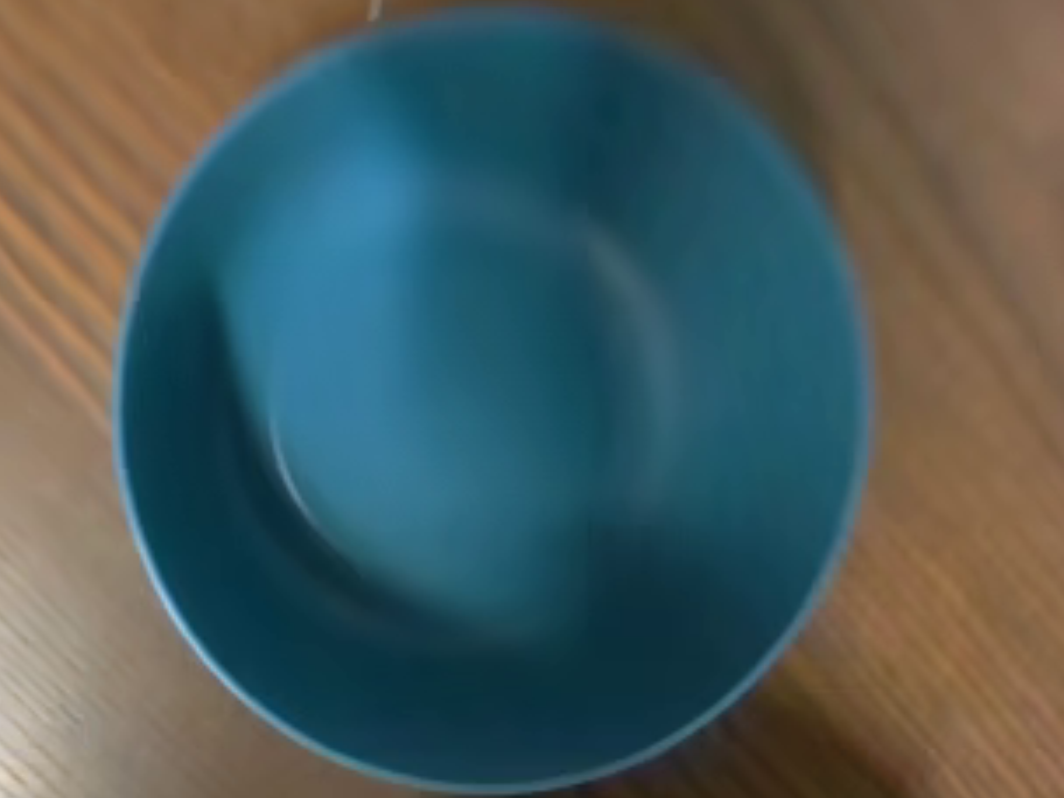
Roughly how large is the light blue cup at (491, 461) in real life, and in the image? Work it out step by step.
Real span ≈ 17.1 cm
Edges: (491, 12), (491, 789)
Apparent span = 789 - 12 = 777 px
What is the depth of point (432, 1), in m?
0.299
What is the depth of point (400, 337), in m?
0.303
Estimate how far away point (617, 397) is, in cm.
31.2
